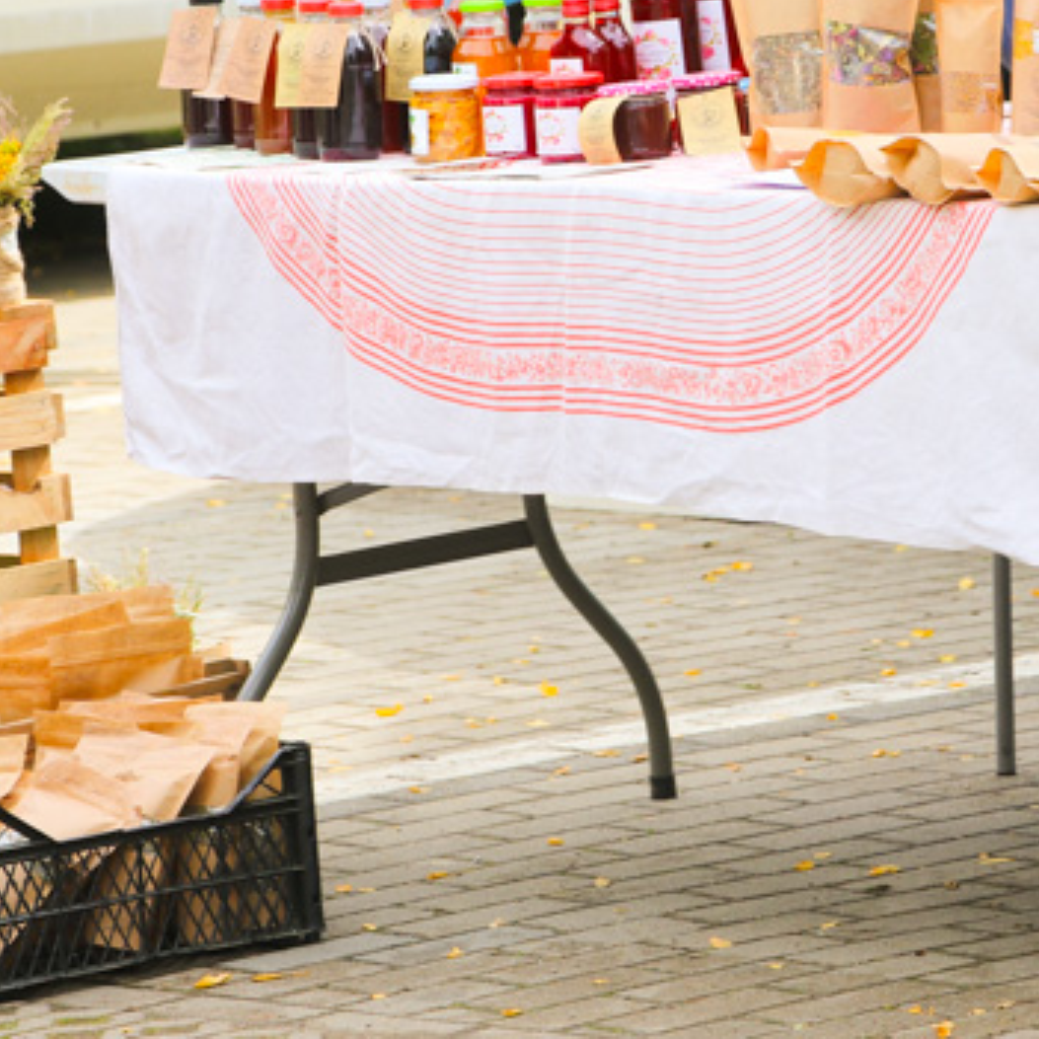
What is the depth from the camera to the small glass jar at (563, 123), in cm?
879.7
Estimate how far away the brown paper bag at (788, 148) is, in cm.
822.7
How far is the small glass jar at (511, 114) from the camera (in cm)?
889.8
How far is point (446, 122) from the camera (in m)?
9.031
